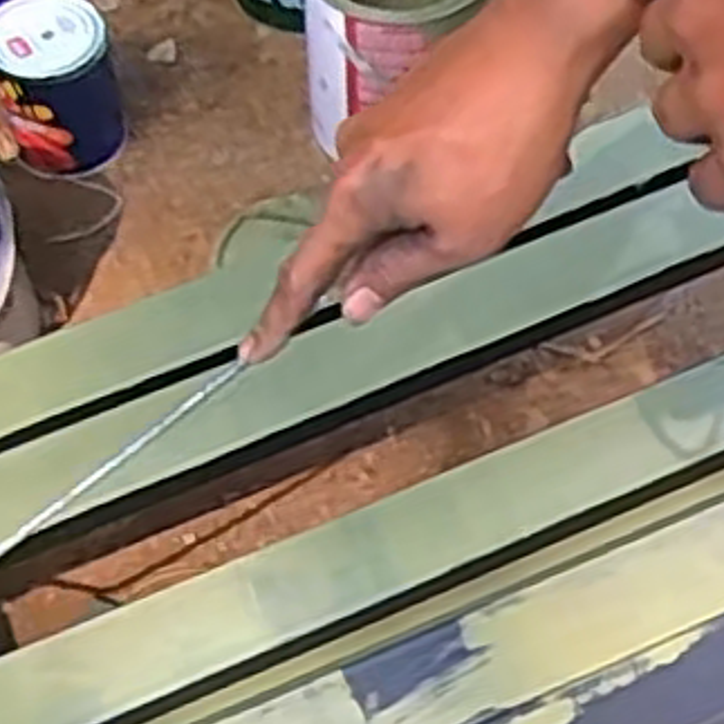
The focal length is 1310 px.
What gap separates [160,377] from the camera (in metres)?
0.80

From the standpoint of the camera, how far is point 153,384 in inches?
31.41

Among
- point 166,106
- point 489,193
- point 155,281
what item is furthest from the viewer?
point 166,106

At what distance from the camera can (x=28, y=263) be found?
46.57 inches

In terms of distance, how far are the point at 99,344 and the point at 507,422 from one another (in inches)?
15.94

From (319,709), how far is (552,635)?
0.13 m

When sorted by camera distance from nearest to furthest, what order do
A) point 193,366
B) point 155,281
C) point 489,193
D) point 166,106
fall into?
point 489,193, point 193,366, point 155,281, point 166,106

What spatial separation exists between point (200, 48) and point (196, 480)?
716 mm

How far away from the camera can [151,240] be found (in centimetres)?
120.2

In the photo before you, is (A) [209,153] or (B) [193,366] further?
(A) [209,153]

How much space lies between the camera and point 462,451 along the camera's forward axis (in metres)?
1.07

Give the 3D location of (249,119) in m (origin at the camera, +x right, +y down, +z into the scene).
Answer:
(-0.109, -0.236, 1.291)

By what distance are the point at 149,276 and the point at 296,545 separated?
0.51 meters

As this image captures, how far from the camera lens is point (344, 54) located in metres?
1.14

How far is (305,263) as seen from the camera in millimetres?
523

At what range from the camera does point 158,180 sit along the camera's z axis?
1.25 metres

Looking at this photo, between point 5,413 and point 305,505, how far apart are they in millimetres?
331

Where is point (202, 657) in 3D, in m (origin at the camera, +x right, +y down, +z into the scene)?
(-0.086, 0.159, 0.698)

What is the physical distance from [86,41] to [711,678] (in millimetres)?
790

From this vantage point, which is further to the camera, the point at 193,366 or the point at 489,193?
the point at 193,366

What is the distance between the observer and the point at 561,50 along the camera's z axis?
1.495 feet

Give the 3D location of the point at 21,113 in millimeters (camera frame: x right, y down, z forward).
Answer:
(-306, -223, 1189)
